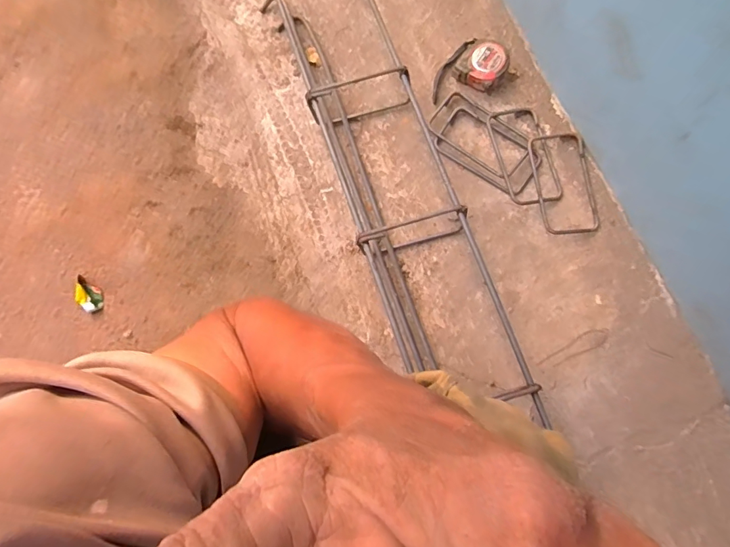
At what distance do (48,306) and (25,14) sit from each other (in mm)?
506

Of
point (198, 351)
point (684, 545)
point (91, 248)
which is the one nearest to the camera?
point (198, 351)

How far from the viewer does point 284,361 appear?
24.4 centimetres

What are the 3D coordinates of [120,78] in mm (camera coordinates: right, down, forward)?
(-392, -315, 738)

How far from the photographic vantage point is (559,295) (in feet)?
1.986

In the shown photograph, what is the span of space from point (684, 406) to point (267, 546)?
2.092ft

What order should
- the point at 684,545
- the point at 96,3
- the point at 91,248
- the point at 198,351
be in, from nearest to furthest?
the point at 198,351
the point at 684,545
the point at 91,248
the point at 96,3

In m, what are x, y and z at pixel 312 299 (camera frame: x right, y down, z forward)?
(-0.074, 0.037, 0.643)

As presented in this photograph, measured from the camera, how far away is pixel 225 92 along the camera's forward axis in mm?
728

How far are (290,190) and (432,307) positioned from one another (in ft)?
0.912

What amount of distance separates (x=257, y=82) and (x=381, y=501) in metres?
0.751

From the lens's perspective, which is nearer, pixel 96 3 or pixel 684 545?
pixel 684 545

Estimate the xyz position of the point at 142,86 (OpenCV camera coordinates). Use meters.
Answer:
(-0.356, -0.301, 0.735)

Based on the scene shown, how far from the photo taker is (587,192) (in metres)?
0.617

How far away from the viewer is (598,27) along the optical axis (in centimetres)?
59.4

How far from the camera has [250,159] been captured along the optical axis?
0.700 meters

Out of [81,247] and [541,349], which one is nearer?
[541,349]

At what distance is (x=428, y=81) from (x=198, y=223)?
41.2 cm

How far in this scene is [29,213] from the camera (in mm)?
688

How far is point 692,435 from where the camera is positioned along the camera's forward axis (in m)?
0.540

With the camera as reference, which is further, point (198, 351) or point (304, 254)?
point (304, 254)

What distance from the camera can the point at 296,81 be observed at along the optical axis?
28.39 inches

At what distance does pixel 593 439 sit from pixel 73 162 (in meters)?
0.844
